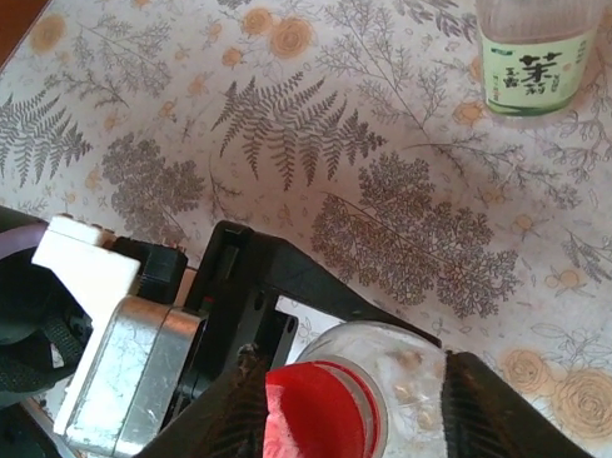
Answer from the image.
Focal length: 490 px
To get the labelled bottle at x=540, y=11 sliding away from the short bottle at x=408, y=393, which side of it do I hit, left or right, camera view?
Answer: left
Putting the labelled bottle at x=540, y=11 and the red cap at x=318, y=432 in a lunchbox without changing their sideways order in the image, on which side does the labelled bottle at x=540, y=11 end up: right or left?
Answer: right
Switching sharp focus from the short bottle at x=408, y=393 to the labelled bottle at x=540, y=11, should the focus distance move farther or nearer?
Answer: farther
Moving sideways at a steady speed, the short bottle at x=408, y=393 would exit the picture slowest by heading which way, left or right?
Answer: left
Rebuilding this photo as paper cutout layers, should the labelled bottle at x=540, y=11 be placed behind the short bottle at x=408, y=393?
Answer: yes
